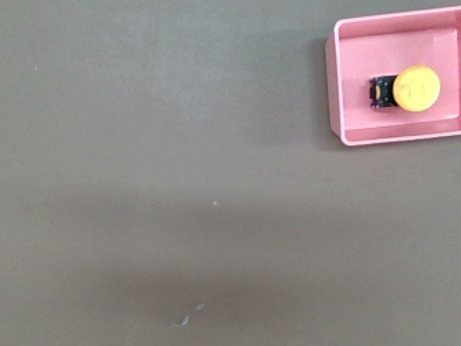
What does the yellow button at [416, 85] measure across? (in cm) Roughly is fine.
4 centimeters

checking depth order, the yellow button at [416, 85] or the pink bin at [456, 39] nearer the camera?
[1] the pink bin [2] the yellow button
[2] the yellow button

